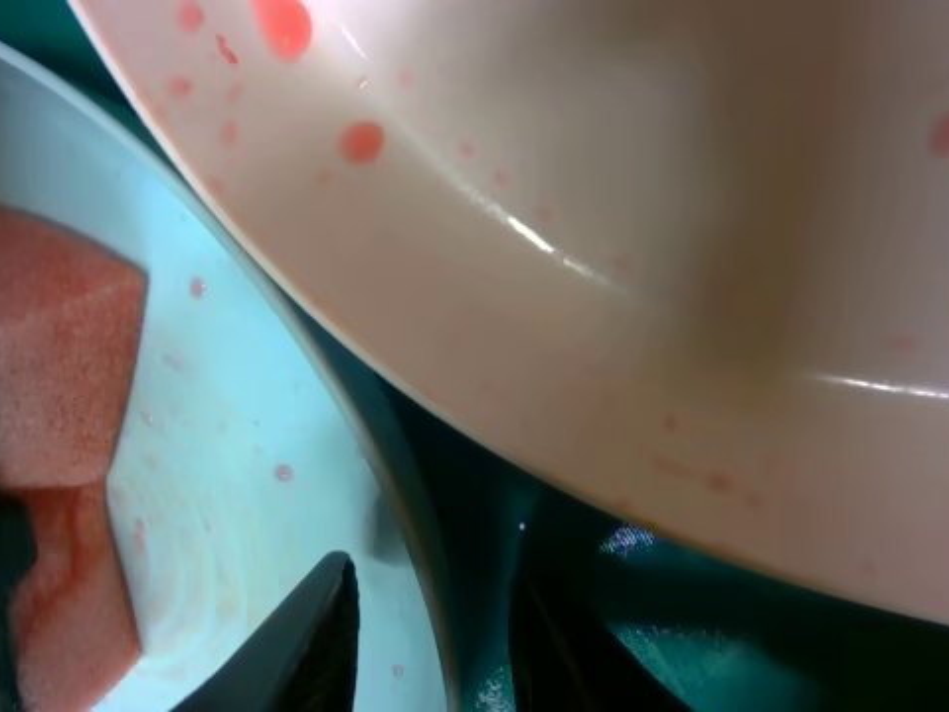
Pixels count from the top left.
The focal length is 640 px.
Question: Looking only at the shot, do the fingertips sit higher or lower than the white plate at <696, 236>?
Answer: lower

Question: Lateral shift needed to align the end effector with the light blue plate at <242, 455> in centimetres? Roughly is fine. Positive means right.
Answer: -3

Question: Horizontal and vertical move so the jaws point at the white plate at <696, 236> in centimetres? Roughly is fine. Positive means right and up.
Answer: (3, 5)

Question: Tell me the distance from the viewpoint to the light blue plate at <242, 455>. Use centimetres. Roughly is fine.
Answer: 10

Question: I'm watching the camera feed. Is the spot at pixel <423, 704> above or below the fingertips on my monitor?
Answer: below

